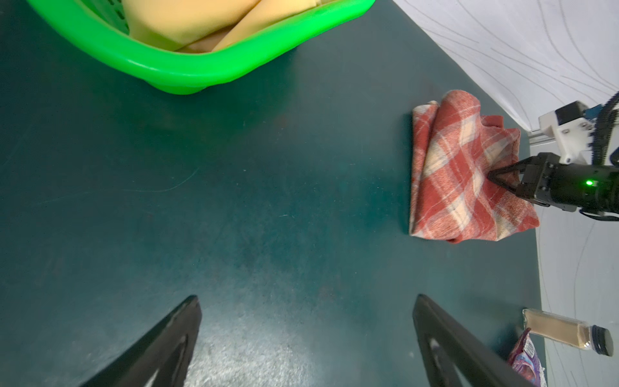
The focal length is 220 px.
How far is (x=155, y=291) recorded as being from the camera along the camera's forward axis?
0.176m

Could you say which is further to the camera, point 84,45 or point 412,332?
point 412,332

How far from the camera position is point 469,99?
0.340 meters

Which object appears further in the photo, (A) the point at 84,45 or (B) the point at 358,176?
(B) the point at 358,176

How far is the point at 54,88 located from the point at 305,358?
12.20 inches

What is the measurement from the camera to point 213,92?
8.59 inches

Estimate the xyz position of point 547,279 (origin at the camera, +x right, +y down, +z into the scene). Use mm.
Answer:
(592, 211, 531)

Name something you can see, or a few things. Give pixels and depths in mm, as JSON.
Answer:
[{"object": "green basket", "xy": [187, 72], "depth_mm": 117}]

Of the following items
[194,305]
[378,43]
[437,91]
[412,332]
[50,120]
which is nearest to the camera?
[194,305]

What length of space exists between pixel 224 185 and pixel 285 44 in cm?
12.8

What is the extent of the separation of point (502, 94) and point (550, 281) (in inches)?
17.44

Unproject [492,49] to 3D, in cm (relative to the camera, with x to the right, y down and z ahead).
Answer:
(36.6, -25.3, 42.5)

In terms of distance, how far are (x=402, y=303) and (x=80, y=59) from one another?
1.380 feet

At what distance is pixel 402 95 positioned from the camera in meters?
0.365

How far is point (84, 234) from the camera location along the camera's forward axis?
0.161m

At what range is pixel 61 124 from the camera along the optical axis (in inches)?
6.40

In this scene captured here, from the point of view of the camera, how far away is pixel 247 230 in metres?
0.216

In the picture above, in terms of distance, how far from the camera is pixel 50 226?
6.02 inches
